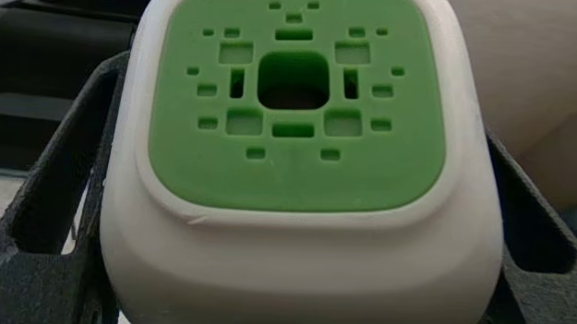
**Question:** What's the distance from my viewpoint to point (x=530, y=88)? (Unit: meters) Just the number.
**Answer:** 1.546

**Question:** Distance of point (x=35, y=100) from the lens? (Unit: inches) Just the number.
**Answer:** 13.6

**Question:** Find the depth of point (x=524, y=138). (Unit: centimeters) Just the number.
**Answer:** 177.9

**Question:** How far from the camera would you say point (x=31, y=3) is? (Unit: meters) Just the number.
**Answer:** 0.408

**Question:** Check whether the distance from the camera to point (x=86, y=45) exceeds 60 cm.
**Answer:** no

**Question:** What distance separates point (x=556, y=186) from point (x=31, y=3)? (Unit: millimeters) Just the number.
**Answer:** 1621

